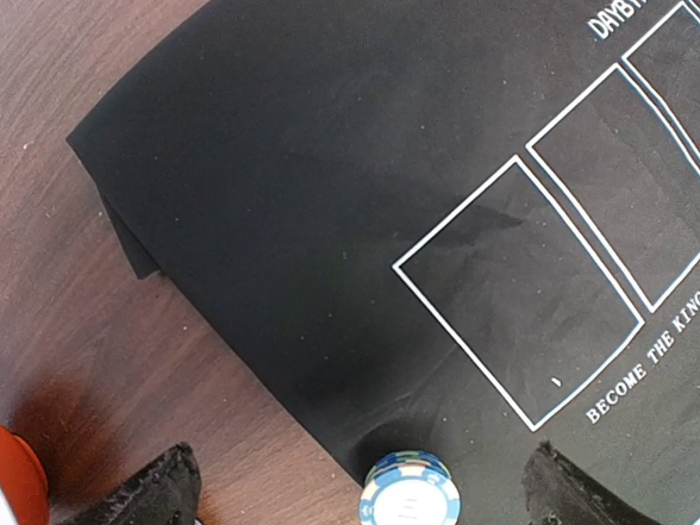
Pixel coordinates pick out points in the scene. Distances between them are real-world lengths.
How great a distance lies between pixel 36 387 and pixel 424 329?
0.770 ft

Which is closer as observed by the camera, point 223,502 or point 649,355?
point 649,355

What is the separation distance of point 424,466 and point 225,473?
0.101m

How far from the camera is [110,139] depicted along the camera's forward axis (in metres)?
0.159

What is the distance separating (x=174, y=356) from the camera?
6.92 inches

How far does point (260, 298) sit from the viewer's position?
6.38 inches

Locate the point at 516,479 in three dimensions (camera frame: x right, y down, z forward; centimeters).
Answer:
(7.5, 9.9, 15.3)

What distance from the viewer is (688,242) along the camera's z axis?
0.143 m

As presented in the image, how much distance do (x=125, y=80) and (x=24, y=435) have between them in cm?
23.7

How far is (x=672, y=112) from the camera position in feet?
0.468

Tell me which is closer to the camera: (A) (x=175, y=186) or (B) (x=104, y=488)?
(A) (x=175, y=186)

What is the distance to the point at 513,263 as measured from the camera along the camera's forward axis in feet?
0.505

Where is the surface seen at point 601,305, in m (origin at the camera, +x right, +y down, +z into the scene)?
(0.109, 0.018, 0.150)

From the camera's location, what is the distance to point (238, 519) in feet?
0.570

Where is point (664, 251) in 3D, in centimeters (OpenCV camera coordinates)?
(14.5, -0.6, 14.5)

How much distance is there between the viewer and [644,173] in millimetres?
146

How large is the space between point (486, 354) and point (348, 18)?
159 millimetres

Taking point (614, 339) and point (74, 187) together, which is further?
point (74, 187)

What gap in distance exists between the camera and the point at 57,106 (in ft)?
0.607

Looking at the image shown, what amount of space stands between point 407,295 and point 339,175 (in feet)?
0.182

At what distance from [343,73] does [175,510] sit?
0.168 meters
